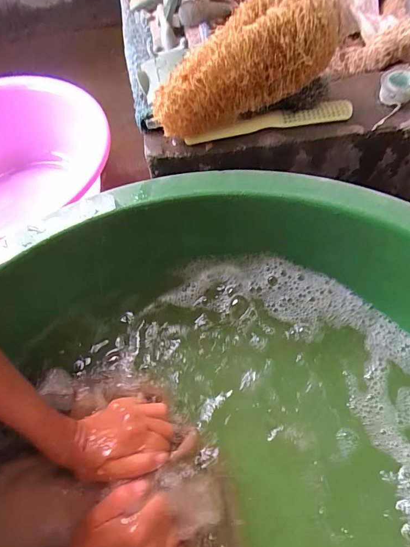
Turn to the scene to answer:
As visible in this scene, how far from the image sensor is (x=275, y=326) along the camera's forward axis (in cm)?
44.0

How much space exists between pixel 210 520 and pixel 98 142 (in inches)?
26.45

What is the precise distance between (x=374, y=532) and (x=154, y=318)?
352 millimetres

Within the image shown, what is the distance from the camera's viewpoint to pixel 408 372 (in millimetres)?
398

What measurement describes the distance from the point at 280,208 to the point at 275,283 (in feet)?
0.310

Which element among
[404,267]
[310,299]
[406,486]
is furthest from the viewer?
[310,299]

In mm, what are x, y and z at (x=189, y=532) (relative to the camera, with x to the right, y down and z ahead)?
(-16, 270, 301)

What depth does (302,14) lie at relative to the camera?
409mm

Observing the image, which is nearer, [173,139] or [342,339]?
[342,339]

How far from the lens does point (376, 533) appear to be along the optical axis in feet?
0.981

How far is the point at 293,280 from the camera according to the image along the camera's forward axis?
45.7 centimetres

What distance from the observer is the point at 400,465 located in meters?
0.336

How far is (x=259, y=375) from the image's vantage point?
40.7 centimetres

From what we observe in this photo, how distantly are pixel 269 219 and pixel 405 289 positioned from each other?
0.602 ft

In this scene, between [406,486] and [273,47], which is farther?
[273,47]

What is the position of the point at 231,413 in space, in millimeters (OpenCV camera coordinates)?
(34, 176, 388)

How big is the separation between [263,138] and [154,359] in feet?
1.008

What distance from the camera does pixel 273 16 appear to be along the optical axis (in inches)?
16.24

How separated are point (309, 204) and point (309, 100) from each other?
135 millimetres

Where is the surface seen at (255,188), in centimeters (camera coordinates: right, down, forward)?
(6.0, -8.9, 43.2)

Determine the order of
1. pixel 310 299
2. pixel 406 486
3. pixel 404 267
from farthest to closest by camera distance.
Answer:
pixel 310 299, pixel 404 267, pixel 406 486

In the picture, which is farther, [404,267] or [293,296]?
[293,296]

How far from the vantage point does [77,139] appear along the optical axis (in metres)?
0.735
